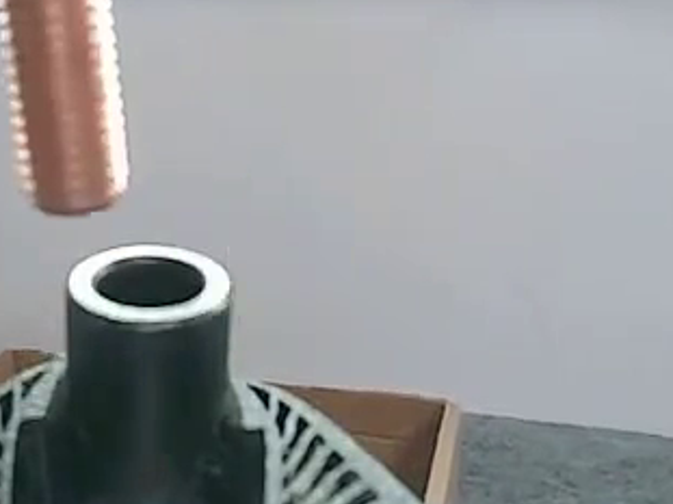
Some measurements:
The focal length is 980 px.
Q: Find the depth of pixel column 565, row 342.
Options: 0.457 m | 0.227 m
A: 0.457 m
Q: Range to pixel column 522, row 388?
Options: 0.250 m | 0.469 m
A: 0.469 m
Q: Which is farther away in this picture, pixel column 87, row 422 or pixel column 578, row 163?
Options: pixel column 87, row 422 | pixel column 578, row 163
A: pixel column 578, row 163
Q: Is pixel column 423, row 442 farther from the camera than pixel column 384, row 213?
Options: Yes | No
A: No
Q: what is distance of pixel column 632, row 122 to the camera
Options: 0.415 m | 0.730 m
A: 0.415 m
